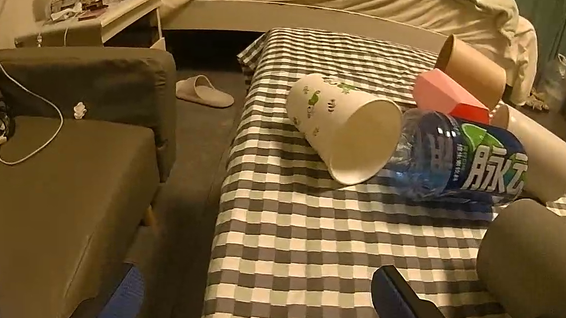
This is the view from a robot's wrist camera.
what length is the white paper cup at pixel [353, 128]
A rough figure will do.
About 9 cm.
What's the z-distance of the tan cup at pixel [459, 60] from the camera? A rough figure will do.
About 29 cm.
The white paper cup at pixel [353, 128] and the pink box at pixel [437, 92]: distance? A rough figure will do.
About 14 cm.
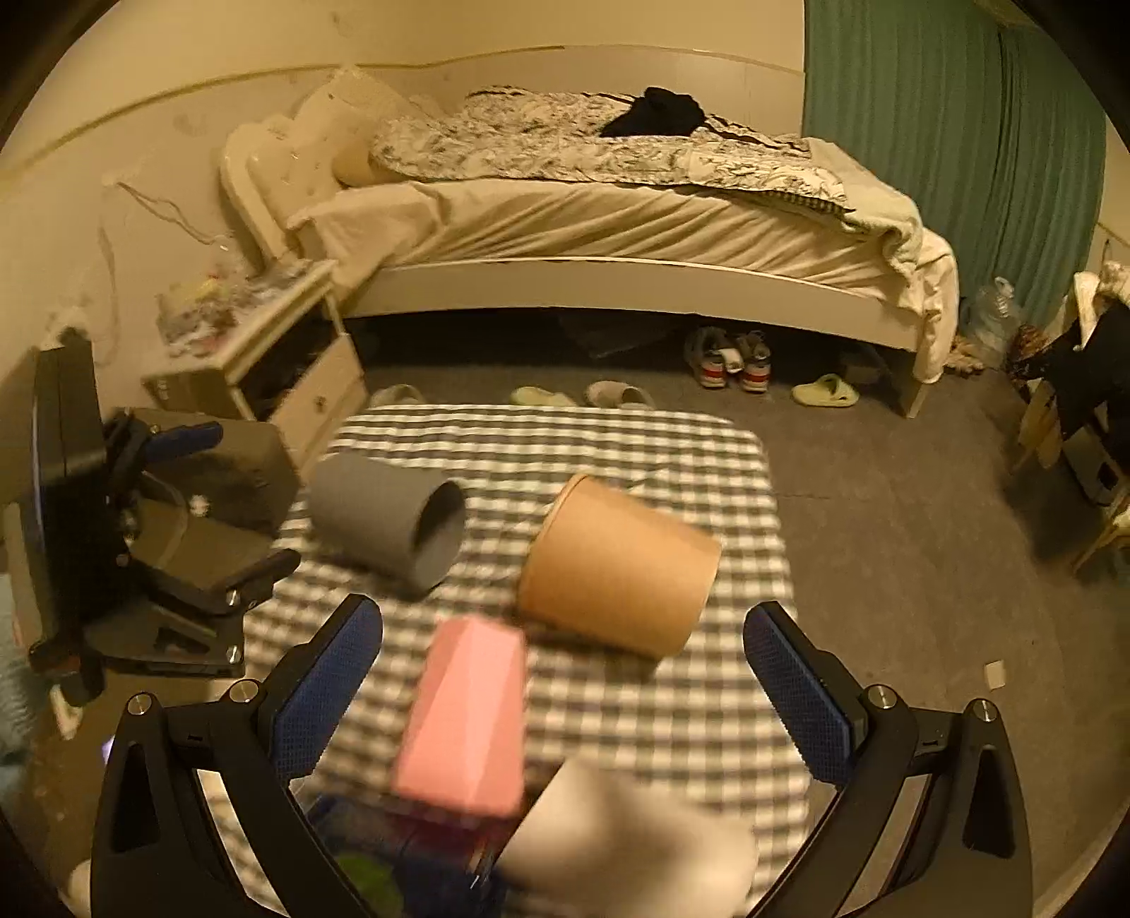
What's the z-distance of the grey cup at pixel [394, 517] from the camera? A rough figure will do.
About 23 cm.
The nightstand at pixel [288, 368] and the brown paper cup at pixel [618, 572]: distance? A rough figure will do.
About 115 cm.
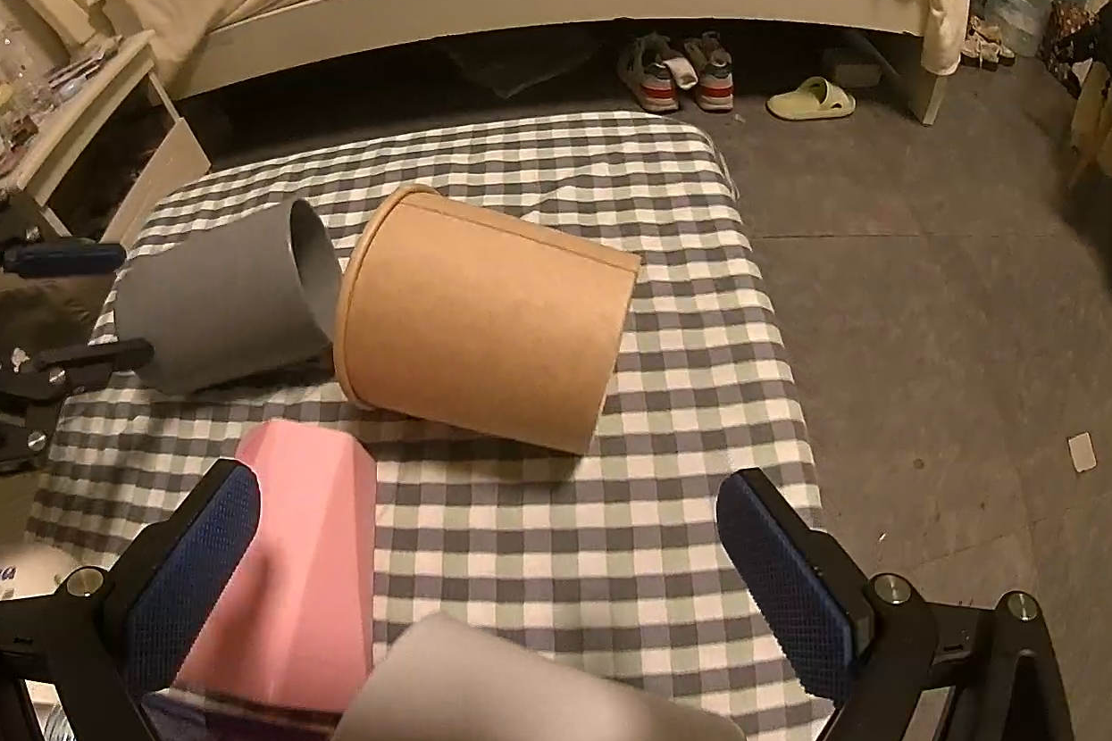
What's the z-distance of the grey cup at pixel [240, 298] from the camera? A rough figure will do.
About 20 cm.
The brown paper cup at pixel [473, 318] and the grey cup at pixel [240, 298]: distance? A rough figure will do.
About 10 cm.
